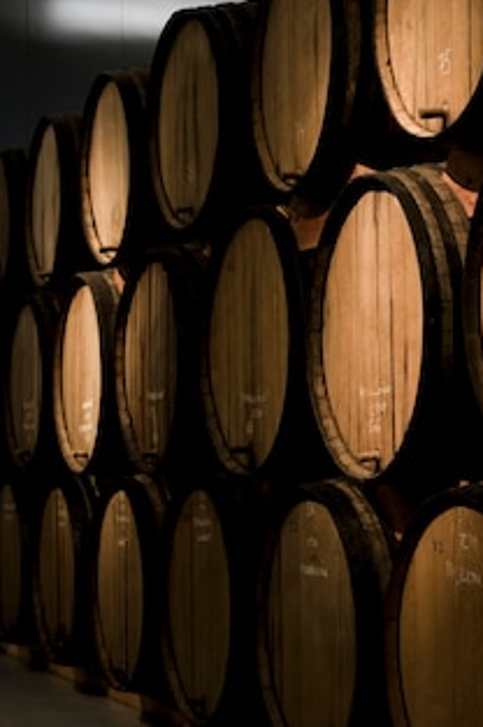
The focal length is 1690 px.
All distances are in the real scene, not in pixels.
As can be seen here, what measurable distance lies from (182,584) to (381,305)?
1598mm

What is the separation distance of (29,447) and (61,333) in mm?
739

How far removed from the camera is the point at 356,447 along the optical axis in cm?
421

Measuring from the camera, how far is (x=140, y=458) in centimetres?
591

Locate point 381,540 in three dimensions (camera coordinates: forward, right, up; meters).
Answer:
(4.22, 0.35, -0.44)

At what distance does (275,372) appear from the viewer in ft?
15.5

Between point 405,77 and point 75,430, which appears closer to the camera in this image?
point 405,77

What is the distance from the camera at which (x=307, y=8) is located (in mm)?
4613

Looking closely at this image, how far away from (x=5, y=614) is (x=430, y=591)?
13.4 feet

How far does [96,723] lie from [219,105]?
2.13 metres

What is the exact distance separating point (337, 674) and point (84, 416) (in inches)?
99.2

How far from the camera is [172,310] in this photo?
5.53m

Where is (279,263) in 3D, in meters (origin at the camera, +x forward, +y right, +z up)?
(4.72, 0.11, 0.28)

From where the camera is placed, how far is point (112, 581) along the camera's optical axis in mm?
6024

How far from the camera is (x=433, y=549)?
12.2 ft

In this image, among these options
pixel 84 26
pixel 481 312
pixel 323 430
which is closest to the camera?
pixel 481 312

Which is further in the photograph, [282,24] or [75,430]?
[75,430]

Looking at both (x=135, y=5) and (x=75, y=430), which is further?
(x=135, y=5)

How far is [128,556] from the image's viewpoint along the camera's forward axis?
5.86 meters

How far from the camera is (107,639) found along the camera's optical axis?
6.06 metres

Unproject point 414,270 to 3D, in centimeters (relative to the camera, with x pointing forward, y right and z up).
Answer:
(391, 40, 22)

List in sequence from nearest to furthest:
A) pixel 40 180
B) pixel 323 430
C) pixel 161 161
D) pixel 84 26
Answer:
pixel 323 430
pixel 161 161
pixel 40 180
pixel 84 26

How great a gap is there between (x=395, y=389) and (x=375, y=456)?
200 mm
